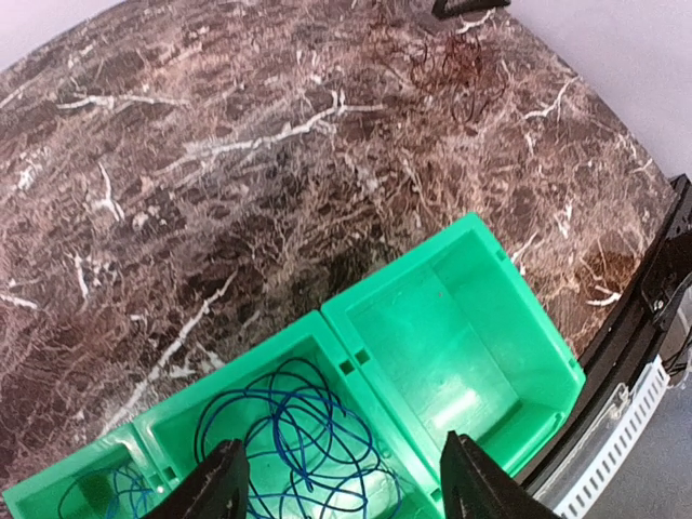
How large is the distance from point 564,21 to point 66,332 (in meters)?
0.785

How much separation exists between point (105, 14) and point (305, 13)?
288 mm

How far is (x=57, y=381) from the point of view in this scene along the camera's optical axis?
0.229 m

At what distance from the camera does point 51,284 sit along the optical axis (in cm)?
25.3

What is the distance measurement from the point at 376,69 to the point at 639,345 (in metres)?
0.417

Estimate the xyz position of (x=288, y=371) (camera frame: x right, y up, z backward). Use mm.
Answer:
(-34, -78, -253)

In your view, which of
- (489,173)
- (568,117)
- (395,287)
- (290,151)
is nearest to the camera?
(395,287)

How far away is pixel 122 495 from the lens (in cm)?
20.4

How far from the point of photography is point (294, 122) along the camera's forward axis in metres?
0.331

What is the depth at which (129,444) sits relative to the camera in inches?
6.24

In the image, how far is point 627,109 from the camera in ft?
1.480

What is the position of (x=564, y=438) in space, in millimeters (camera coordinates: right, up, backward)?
(202, -157, -261)

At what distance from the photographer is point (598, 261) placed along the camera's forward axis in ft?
1.065

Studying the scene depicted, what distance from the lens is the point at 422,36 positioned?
0.403 m

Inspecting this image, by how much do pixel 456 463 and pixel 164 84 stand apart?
0.405m

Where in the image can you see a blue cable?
(292,433)

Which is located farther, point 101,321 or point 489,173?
point 489,173

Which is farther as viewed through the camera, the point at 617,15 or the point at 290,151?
the point at 617,15
